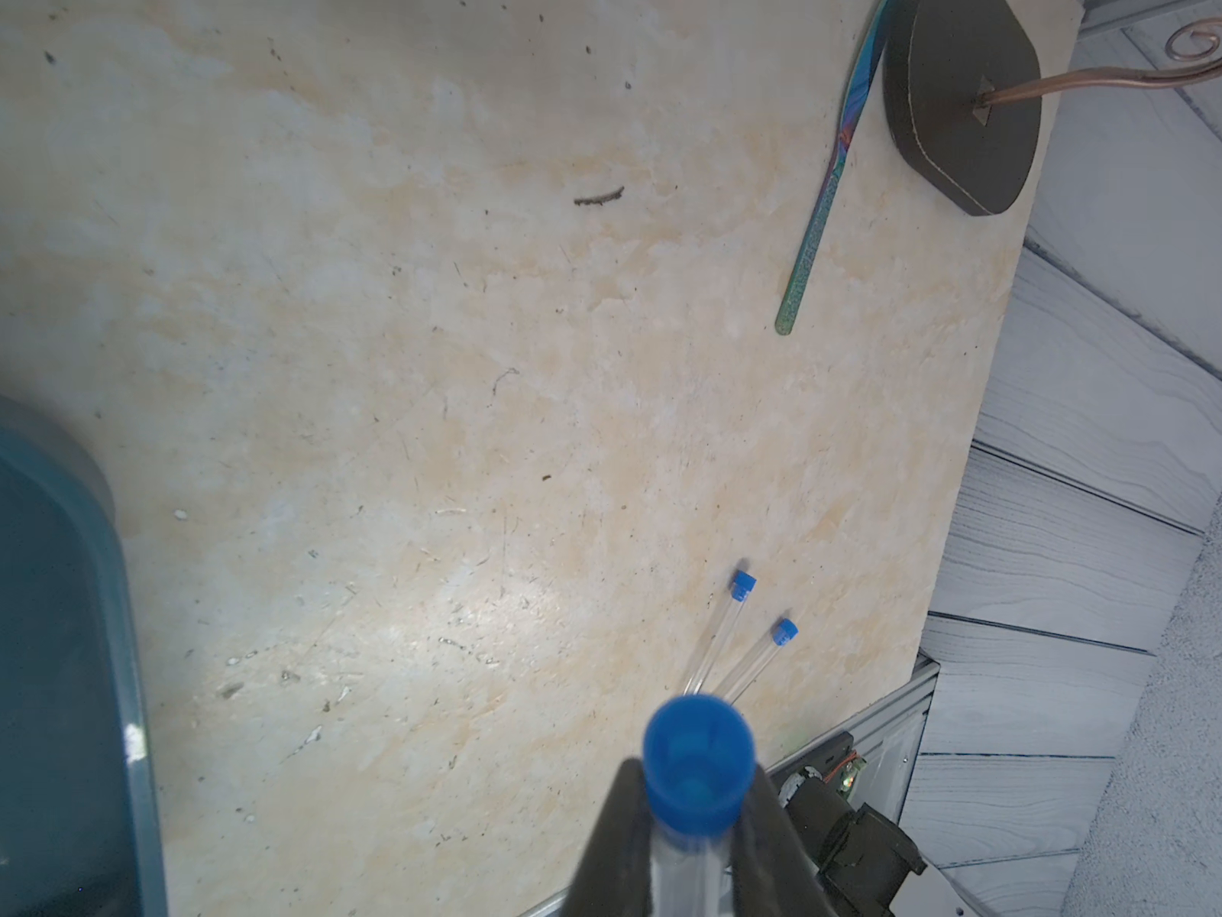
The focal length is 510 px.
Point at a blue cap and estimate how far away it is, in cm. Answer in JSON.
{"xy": [706, 781], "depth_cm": 7.4}
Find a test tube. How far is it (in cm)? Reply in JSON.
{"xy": [783, 628], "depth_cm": 45.7}
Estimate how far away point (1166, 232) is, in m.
0.511
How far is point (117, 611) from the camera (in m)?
0.144
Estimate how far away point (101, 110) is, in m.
0.158
